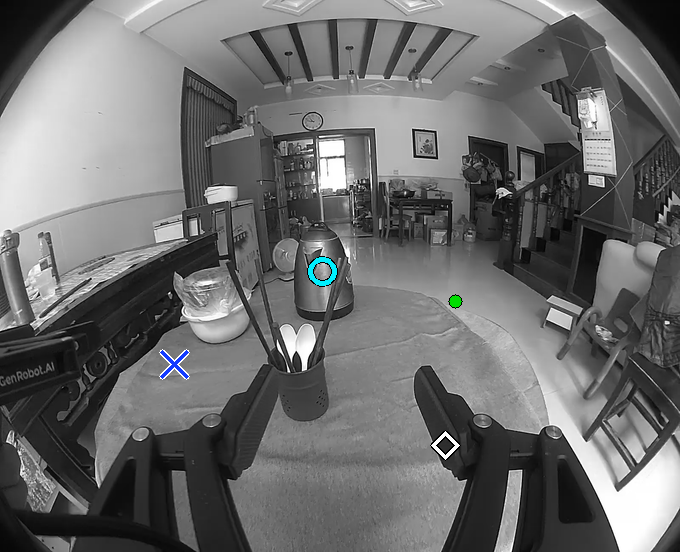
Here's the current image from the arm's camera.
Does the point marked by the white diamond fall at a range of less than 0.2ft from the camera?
No
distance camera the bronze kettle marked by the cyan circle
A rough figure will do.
Measured from the camera, the bronze kettle marked by the cyan circle is 2ft away.
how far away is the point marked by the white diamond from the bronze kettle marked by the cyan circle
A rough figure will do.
The direct distance between the bronze kettle marked by the cyan circle and the point marked by the white diamond works out to 2ft.
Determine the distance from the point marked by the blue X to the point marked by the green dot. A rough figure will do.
A straight line from the point marked by the blue X to the point marked by the green dot would be 7ft long.
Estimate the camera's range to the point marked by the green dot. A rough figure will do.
The point marked by the green dot has a depth from the camera of 7ft.
